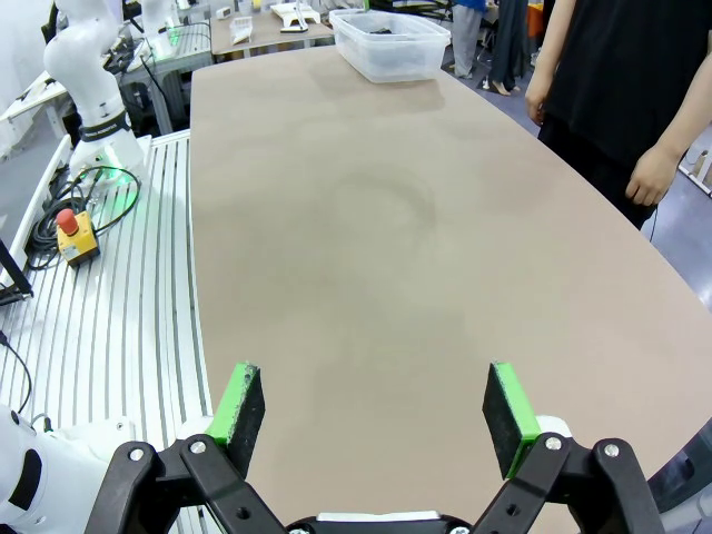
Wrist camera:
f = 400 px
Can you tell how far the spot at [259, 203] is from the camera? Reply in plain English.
Around 528 mm.
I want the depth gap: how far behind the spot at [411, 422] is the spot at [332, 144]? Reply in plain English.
The spot at [332, 144] sits 302 mm further back.
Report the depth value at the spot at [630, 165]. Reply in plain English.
Maybe 685 mm.
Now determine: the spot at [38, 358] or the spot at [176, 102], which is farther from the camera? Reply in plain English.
The spot at [176, 102], it's more distant.
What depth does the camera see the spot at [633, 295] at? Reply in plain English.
416 mm.
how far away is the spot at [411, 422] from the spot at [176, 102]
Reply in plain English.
They're about 2284 mm apart.
